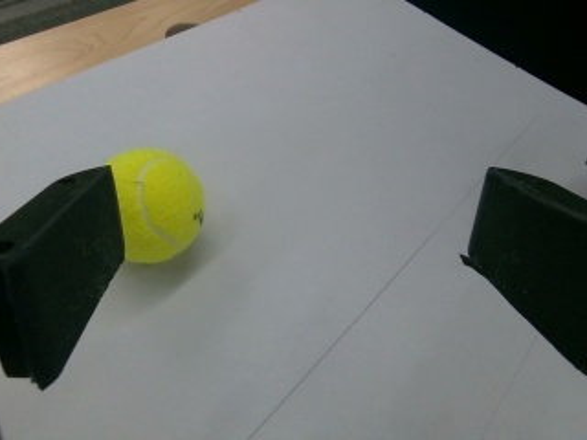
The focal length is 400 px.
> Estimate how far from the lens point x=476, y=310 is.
approx. 271 mm
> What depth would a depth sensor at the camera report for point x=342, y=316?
approx. 246 mm
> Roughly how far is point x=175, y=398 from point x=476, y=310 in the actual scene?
approx. 198 mm
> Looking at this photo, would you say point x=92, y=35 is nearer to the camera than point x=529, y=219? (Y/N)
N
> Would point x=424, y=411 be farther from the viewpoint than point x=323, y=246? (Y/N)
N
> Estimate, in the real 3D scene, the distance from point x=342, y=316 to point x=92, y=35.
approx. 364 mm
